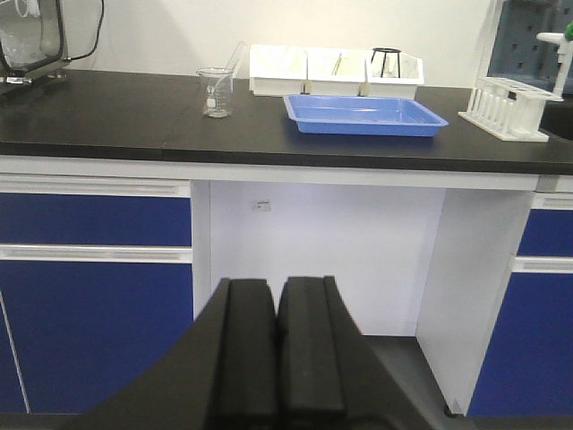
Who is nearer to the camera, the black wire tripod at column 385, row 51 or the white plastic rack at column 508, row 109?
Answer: white plastic rack
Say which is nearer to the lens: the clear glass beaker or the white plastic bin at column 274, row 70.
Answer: clear glass beaker
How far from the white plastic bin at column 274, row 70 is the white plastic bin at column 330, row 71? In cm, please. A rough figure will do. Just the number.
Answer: 21
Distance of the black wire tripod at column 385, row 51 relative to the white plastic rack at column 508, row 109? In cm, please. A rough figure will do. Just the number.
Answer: 40
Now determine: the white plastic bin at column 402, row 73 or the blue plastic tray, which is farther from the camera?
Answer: white plastic bin
